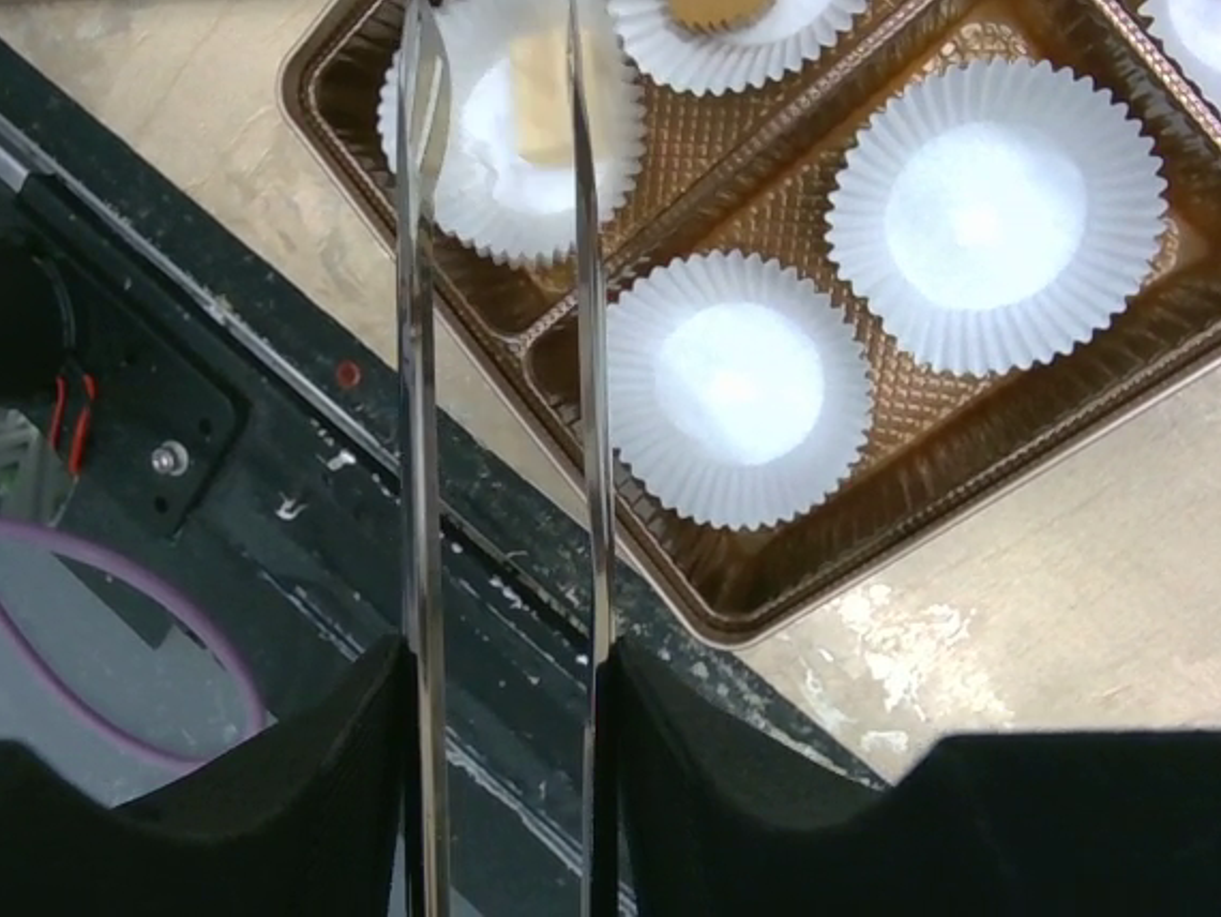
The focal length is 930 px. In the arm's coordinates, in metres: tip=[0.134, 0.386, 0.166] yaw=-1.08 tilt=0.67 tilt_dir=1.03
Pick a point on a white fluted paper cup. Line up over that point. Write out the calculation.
White fluted paper cup: at (999, 200)
Going straight down, the gripper lands at: (680, 472)
Gap right in the image ≈ 0.078 m
Gap up in the image ≈ 0.075 m
Image right, in the arm's axes = (cos(yaw), sin(yaw)) = (cos(-1.08), sin(-1.08)) = (0.471, -0.882)
Image up, in the arm's axes = (-sin(yaw), cos(yaw)) = (0.882, 0.471)
Move = gap right * image right + gap up * image up = 0.078 * (0.471, -0.882) + 0.075 * (0.882, 0.471) = (0.103, -0.033) m
Goal = tip + move = (0.134, 0.386) + (0.103, -0.033) = (0.237, 0.353) m
Distance to move = sqrt(0.103^2 + (-0.033)^2) = 0.108 m
Lined up already (within 0.02 m)? 0.108 >= 0.02, so no
